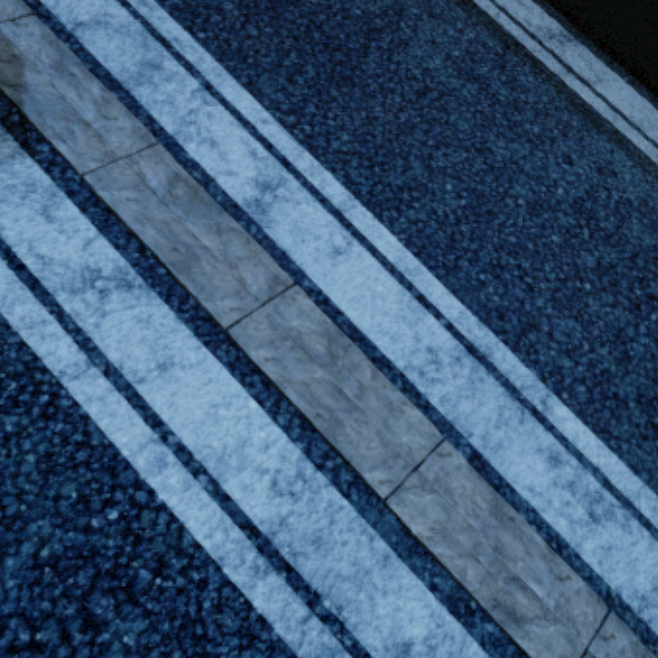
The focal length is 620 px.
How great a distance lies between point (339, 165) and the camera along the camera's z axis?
14.2 feet

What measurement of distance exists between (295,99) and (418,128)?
961 mm

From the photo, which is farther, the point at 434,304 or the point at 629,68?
the point at 629,68

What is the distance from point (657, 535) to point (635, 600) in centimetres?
44

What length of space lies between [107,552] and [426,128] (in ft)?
12.2

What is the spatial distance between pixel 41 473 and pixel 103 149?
1991mm

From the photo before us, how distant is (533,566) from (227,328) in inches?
82.0

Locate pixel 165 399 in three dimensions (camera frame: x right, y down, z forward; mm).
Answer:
(-826, 367, 3103)

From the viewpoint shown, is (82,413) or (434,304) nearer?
(82,413)

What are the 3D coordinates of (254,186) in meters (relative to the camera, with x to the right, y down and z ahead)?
(-0.47, -0.89, 4.02)

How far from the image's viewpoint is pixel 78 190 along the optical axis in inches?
143

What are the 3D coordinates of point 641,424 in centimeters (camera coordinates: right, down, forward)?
(202, 63, 396)

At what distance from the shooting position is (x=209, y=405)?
3157 millimetres

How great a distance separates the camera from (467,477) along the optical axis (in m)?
3.36

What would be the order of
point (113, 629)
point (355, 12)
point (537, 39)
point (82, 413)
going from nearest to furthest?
point (113, 629) < point (82, 413) < point (355, 12) < point (537, 39)

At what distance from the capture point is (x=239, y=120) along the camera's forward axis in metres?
4.27

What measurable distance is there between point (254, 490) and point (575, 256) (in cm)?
301

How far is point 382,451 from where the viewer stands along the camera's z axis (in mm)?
3287

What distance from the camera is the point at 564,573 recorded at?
323 cm

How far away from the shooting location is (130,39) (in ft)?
14.3

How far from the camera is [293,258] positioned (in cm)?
385

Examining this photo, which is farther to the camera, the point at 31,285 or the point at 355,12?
the point at 355,12

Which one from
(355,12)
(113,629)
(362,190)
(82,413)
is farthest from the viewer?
(355,12)
